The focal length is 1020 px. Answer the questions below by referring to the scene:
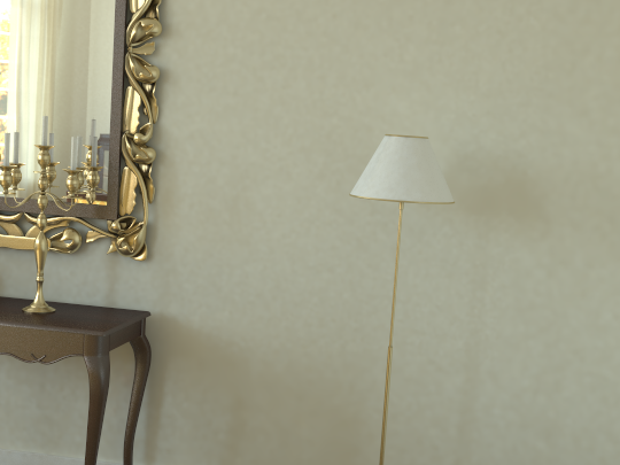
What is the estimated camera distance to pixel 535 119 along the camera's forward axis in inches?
152

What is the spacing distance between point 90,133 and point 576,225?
1965mm

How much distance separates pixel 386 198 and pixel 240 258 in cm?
86

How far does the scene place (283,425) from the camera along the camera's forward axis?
415 centimetres

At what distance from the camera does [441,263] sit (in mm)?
3973

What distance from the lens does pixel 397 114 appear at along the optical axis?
13.0 feet

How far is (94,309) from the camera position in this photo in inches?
162

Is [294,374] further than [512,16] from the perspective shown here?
Yes

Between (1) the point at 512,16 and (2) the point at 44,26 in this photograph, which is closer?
(1) the point at 512,16

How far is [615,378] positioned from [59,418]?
230 centimetres

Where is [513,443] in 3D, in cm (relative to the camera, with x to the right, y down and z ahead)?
(81, 83, 398)

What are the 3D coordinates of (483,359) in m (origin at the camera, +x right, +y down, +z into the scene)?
(0.68, 0.50, 3.97)

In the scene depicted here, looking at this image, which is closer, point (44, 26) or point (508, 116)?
point (508, 116)

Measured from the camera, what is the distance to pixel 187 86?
4.11m

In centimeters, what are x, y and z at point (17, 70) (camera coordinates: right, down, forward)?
(-118, -66, 419)

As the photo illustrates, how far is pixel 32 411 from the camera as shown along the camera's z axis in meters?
4.36

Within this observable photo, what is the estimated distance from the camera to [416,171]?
11.6 feet

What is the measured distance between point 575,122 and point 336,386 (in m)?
1.40

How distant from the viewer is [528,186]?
3.88 meters

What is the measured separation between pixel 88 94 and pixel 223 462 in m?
1.60

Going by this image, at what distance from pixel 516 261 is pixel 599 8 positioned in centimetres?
99
